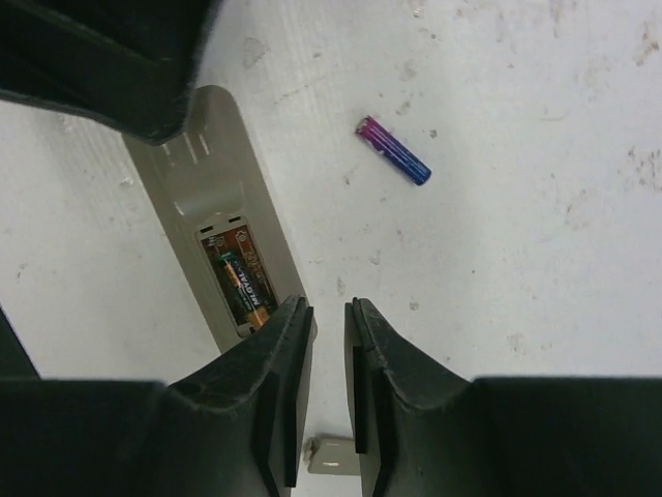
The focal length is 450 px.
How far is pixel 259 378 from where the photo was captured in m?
0.08

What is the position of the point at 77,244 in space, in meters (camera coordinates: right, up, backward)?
(-0.117, 0.002, -0.207)

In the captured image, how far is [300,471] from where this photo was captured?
0.27 m

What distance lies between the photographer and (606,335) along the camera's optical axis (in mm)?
290

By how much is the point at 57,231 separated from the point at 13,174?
0.03 m

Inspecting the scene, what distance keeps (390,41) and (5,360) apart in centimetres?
23.8

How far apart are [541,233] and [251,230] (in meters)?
0.17

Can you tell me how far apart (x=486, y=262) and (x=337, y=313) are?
90 millimetres

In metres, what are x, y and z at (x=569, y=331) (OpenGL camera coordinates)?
(0.152, -0.053, -0.282)

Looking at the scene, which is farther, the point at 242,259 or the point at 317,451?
the point at 317,451

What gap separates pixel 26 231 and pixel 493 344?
0.839 ft

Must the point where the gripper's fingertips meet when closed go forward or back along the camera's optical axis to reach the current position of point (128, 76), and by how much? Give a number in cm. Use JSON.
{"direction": "back", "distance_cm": 4.0}

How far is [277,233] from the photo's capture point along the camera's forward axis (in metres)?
0.21

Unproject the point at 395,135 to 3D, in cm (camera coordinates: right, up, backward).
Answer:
(3.2, 5.6, -22.3)

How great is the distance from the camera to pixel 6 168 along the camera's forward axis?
19.2cm

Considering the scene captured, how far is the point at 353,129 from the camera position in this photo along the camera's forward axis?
0.22 meters

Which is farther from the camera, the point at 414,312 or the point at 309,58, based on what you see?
the point at 414,312

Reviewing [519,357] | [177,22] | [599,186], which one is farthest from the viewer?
[519,357]

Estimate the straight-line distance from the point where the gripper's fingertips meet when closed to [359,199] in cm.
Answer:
9.1

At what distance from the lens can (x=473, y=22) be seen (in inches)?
8.43

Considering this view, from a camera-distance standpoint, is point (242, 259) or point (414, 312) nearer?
point (242, 259)

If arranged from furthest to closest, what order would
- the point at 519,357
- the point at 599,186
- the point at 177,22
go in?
the point at 519,357, the point at 599,186, the point at 177,22

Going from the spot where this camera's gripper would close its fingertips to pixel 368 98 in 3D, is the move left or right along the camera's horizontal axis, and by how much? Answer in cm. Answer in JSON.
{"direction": "right", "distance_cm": 1.9}

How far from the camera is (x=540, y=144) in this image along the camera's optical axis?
9.46 inches

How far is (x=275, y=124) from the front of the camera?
0.688 ft

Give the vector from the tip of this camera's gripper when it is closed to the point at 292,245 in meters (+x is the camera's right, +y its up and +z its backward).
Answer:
(-0.018, 0.019, -0.079)

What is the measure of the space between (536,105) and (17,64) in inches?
8.89
